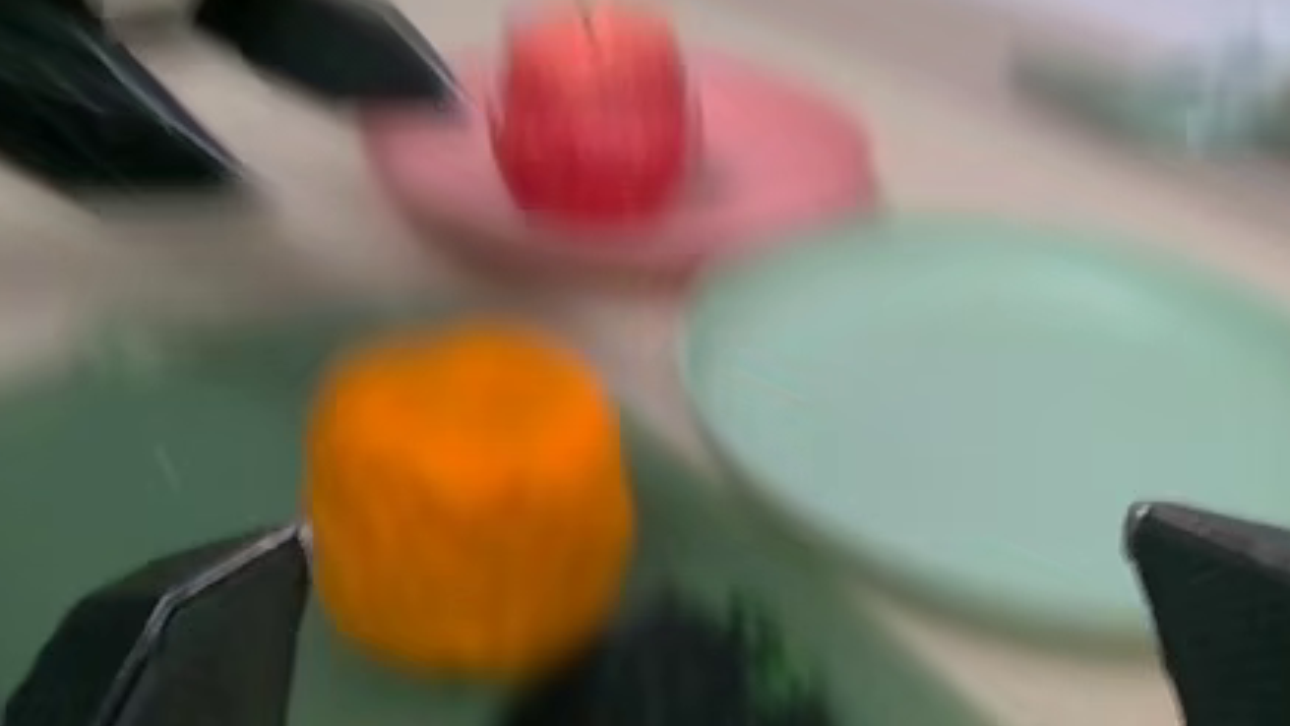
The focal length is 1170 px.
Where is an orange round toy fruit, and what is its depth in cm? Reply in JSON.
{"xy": [464, 453], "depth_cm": 21.3}
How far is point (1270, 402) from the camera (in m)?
0.327
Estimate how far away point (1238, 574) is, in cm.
8.3
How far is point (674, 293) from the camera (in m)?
0.389
